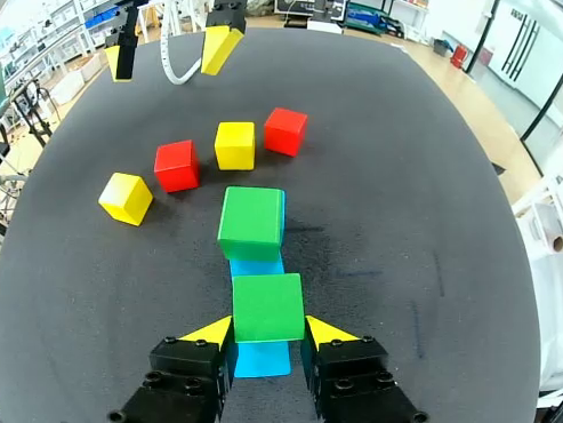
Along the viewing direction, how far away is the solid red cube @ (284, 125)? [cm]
The camera is 19.1cm from the solid red cube @ (284, 125).

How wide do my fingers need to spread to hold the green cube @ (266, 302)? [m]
Looks like 0.028m.

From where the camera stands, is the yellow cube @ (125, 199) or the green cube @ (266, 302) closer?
The green cube, I think.

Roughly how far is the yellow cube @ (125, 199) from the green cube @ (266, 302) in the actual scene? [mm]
roughly 134mm

